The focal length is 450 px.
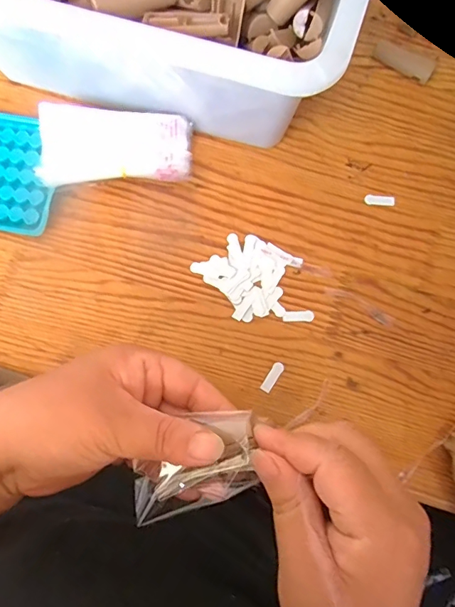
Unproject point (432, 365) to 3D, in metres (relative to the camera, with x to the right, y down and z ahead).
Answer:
(0.146, 0.044, 0.322)

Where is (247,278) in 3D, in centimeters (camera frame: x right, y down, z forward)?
(1.5, -1.8, 33.4)

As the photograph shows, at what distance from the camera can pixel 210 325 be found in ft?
1.081

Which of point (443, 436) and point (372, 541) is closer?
point (372, 541)

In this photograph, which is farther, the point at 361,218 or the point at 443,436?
the point at 361,218

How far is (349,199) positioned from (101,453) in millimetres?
255

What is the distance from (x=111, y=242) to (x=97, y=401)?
15.8 centimetres

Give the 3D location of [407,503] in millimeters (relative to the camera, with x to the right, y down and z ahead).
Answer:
(81, 90, 204)

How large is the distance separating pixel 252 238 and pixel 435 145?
0.165 meters

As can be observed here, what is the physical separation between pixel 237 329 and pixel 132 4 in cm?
21.2

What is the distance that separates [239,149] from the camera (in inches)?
14.13

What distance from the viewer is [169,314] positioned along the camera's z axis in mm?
332

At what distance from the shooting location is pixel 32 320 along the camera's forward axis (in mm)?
330

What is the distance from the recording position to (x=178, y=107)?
13.18 inches

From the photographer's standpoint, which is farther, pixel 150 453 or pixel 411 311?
pixel 411 311

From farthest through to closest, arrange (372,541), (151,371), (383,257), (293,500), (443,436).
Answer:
(383,257)
(443,436)
(151,371)
(293,500)
(372,541)

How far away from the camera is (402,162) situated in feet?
1.167

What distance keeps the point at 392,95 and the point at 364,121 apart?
0.033 meters

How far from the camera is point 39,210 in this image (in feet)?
1.126

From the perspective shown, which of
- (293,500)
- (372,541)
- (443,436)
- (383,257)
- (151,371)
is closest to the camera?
(372,541)

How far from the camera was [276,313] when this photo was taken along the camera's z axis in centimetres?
33.1

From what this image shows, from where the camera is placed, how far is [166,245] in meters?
0.342
